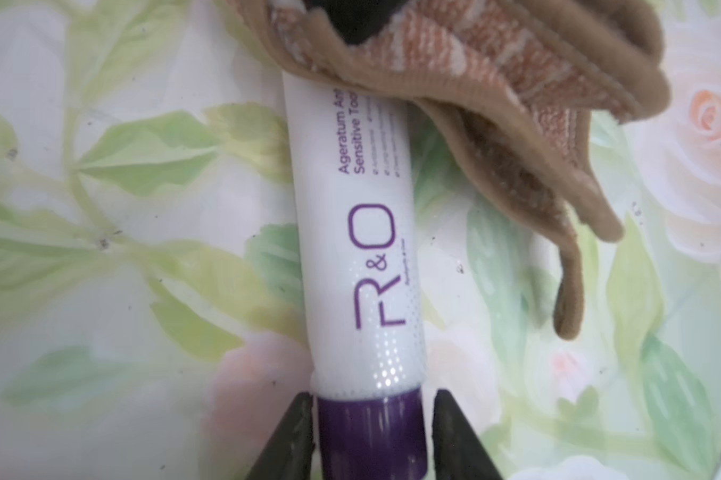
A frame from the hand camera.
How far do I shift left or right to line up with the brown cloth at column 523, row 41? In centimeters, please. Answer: right 3.1cm
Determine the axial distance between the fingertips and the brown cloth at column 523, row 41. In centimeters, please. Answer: 2.3cm
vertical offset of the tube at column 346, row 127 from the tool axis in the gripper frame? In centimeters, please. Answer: up 6.4cm
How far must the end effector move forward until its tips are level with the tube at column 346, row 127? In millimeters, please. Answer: 34mm
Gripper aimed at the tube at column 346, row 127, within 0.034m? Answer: no
